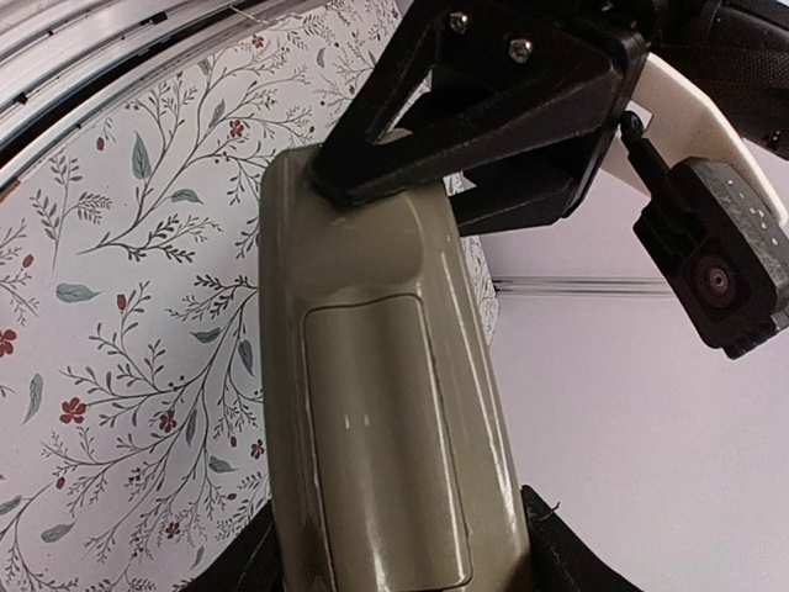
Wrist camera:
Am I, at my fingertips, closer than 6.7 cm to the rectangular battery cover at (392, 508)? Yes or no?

Yes.

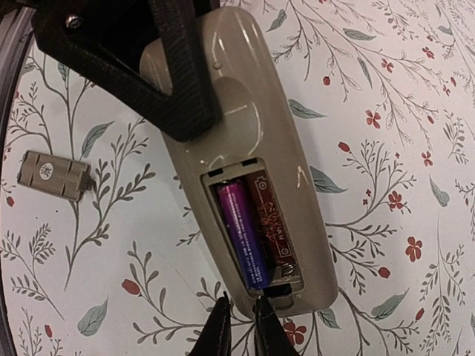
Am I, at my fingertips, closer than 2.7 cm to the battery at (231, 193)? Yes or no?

No.

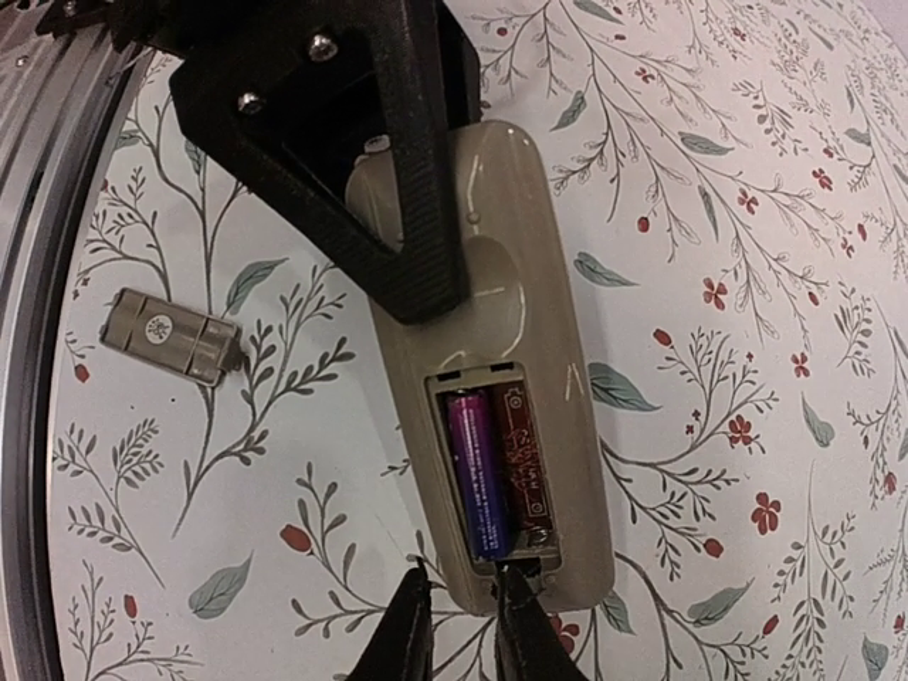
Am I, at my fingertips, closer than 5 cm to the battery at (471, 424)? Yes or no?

Yes.

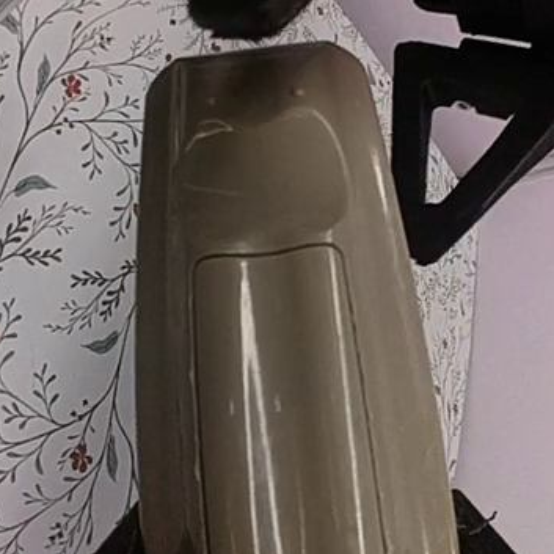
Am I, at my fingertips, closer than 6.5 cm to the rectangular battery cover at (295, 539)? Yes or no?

Yes.

